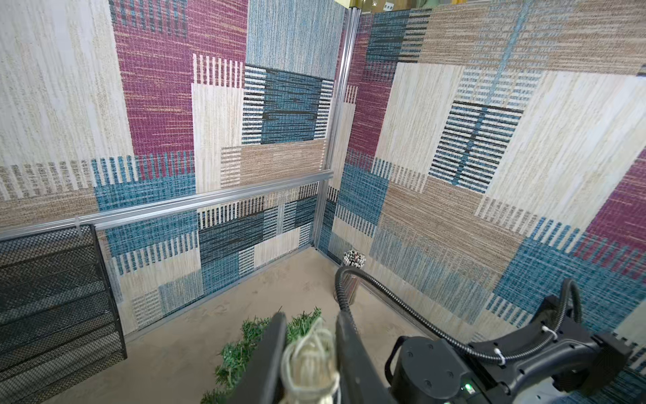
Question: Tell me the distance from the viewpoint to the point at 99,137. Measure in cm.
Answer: 46.6

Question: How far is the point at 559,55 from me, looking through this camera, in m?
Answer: 0.490

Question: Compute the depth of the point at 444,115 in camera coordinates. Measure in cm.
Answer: 67.3

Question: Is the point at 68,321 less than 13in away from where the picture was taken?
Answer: no

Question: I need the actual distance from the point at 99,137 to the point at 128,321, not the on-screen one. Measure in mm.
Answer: 511

